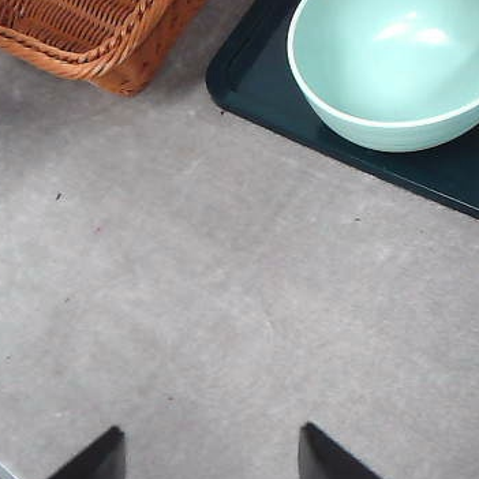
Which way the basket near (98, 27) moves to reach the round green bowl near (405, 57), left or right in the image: right.
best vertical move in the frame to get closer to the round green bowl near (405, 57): up
